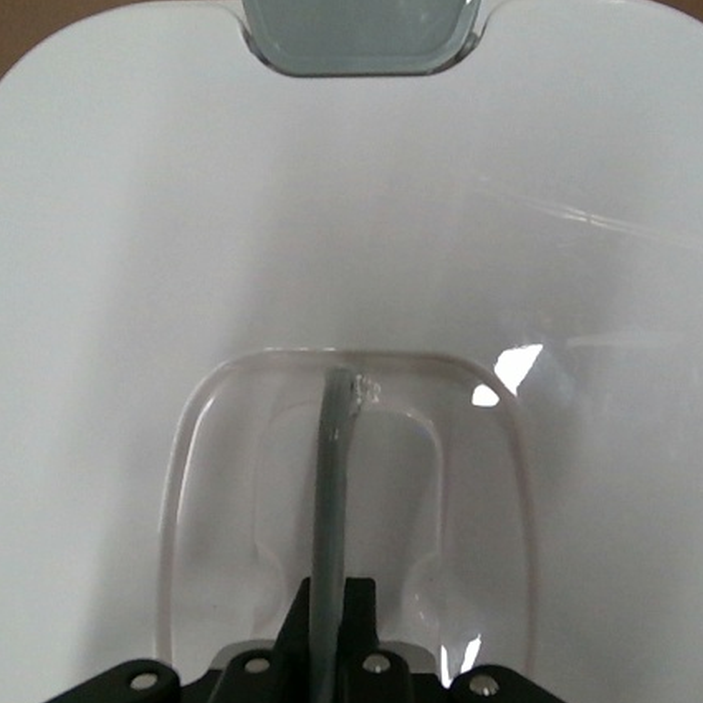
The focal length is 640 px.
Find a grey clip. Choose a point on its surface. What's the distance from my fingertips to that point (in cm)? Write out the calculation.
Where the fingertips would meet: pixel (333, 616), depth ≈ 16.4 cm
Grey clip: pixel (361, 20), depth ≈ 16.3 cm
Forward = object depth - fingertip depth = 16.3 - 16.4 = -0.1 cm
Right of the fingertips ≈ 0.7 cm
Down from the fingertips ≈ -15.3 cm
Distance = √(forward² + right² + down²) = √((-0.1)² + 0.7² + (-15.3)²) = 15.3 cm
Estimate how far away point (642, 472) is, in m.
0.162
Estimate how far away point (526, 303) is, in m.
0.166
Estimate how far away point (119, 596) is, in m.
0.166
